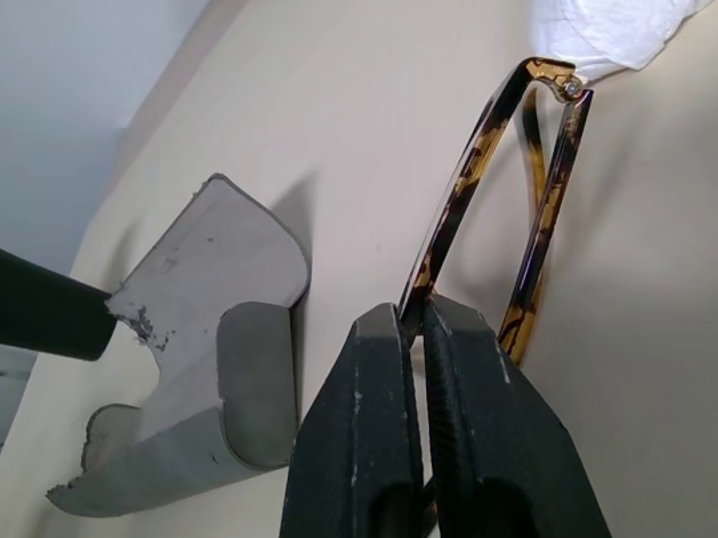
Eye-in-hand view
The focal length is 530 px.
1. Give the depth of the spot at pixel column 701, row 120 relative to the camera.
About 10.3 centimeters
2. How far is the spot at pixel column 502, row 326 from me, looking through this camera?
About 11.3 centimeters
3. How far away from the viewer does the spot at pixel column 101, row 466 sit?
About 21.8 centimeters
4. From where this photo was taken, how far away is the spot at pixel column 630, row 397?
About 9.3 centimeters
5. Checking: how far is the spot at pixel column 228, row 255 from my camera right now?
About 23.2 centimeters
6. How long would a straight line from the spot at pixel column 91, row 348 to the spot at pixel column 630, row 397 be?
About 43.7 centimeters
